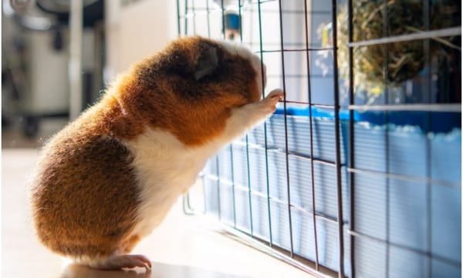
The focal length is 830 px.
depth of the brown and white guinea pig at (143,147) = 65.2 cm
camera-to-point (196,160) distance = 68.0 cm
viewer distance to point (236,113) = 67.5 cm
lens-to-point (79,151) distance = 64.7 cm
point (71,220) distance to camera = 64.1 cm
